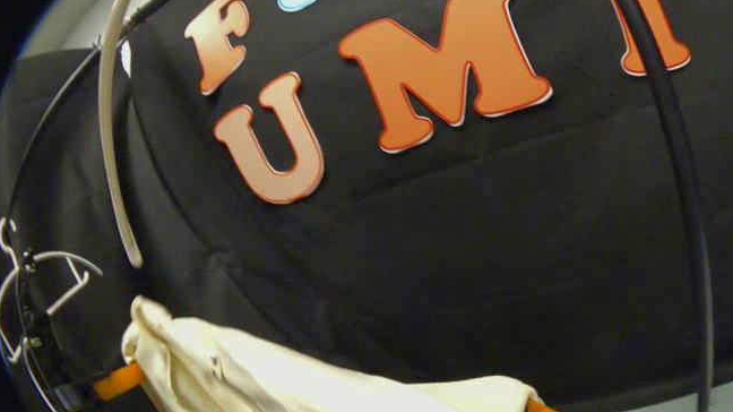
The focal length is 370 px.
range to point (638, 122) (centimetres)	53
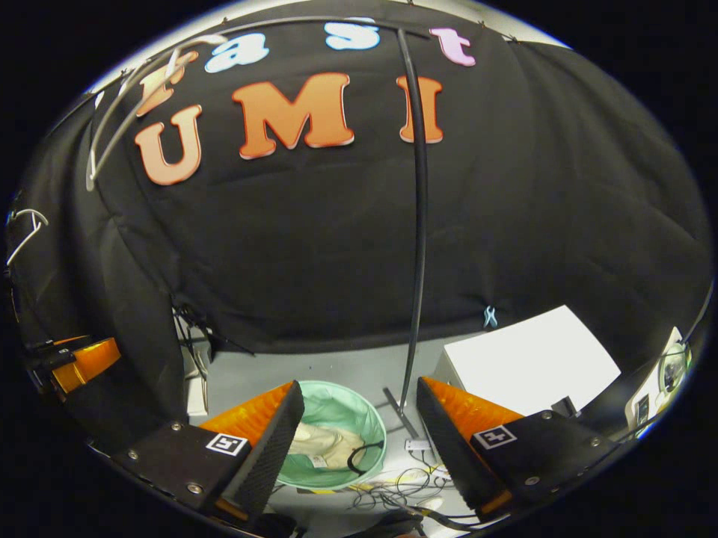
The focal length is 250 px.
range to point (164, 362) (centimetres)	84
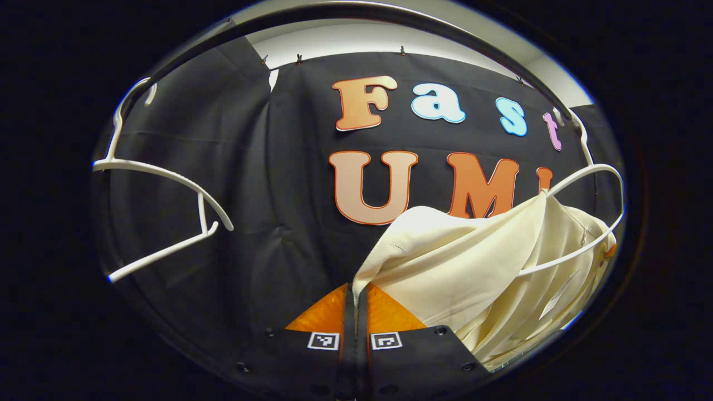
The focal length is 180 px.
range to point (277, 279) (centimetres)	61
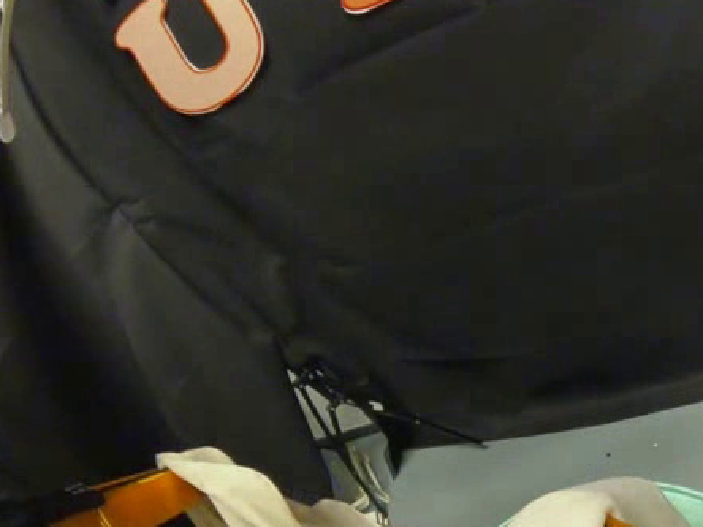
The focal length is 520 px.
range to point (683, 252) (centimetres)	73
